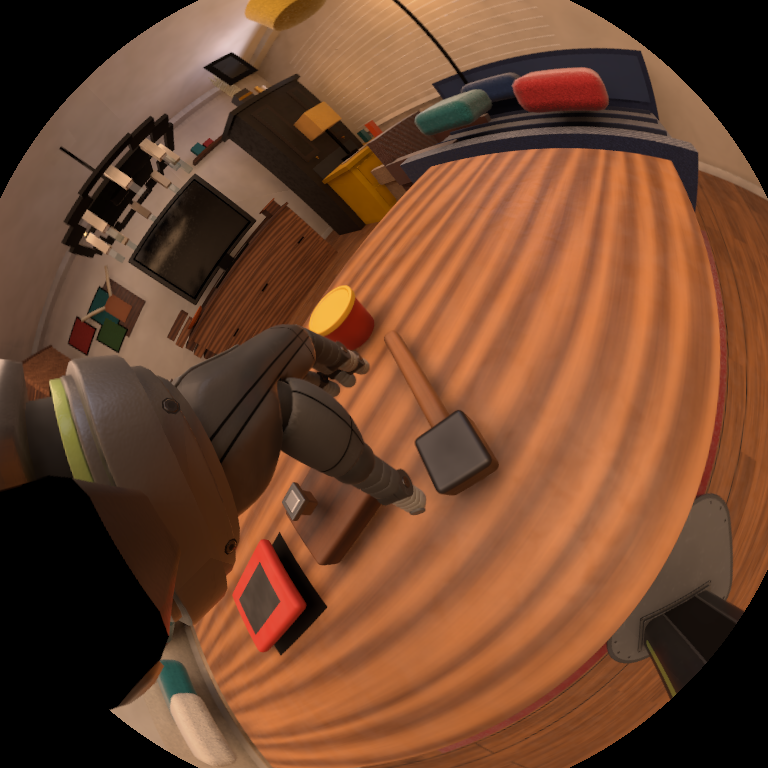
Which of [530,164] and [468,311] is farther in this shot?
[530,164]

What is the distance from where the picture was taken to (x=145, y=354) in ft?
7.383

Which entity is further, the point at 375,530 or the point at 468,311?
the point at 468,311

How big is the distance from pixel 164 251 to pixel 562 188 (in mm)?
2986

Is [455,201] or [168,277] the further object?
[168,277]

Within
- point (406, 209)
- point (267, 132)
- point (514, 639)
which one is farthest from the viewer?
point (267, 132)

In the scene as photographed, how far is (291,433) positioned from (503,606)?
0.770ft

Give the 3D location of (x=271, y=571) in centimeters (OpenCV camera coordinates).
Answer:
(-15.5, 25.8, 26.4)

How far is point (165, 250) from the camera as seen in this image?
1638mm

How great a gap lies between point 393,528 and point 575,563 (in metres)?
0.185

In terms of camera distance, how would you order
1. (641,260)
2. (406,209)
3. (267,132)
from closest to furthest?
(641,260)
(406,209)
(267,132)

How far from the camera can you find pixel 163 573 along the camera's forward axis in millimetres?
11

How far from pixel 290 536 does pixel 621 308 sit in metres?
0.522

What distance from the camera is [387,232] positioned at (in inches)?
20.88

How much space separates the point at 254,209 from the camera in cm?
253.2

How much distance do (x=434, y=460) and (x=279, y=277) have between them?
2.754 m

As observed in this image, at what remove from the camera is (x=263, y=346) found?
0.080m

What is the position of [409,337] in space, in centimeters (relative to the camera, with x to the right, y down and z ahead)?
(3.5, -6.4, 34.7)

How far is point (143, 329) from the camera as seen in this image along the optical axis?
7.035ft

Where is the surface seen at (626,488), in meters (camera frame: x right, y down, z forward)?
(0.199, 0.086, 0.131)

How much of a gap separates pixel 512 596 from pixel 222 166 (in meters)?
4.101

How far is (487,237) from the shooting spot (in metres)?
0.336

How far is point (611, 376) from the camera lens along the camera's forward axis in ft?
0.567
